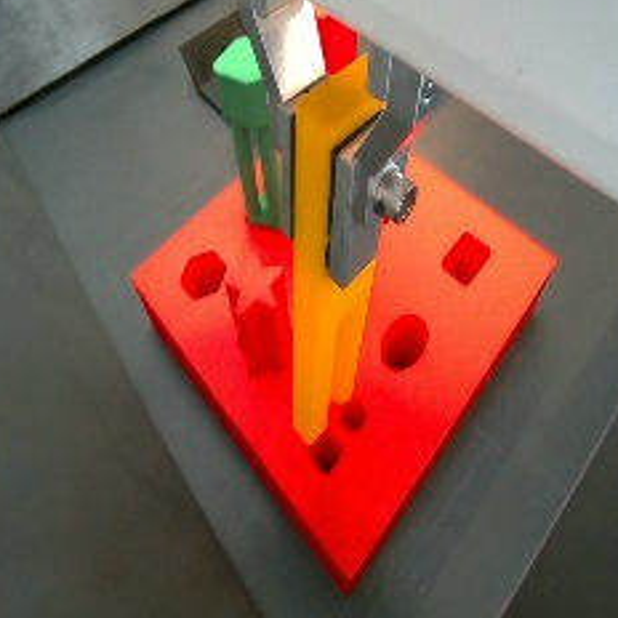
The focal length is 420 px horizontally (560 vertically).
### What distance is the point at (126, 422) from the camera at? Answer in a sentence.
The distance between the lens and the point at (126, 422) is 29.4 cm.

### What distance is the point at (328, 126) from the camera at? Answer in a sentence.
The distance between the lens and the point at (328, 126) is 11.5 cm.

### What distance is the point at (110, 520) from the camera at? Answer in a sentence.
The distance between the lens and the point at (110, 520) is 23.3 cm.

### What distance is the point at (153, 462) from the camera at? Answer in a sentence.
The distance between the lens and the point at (153, 462) is 28.3 cm.

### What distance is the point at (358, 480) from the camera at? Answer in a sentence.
The distance between the lens and the point at (358, 480) is 24.2 cm.

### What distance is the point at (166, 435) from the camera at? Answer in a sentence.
The distance between the lens and the point at (166, 435) is 31.2 cm.

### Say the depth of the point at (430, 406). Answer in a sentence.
From the lens, the point at (430, 406) is about 26.0 cm away.

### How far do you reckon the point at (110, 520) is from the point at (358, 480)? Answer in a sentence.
The segment joining the point at (110, 520) and the point at (358, 480) has a length of 14.4 cm.

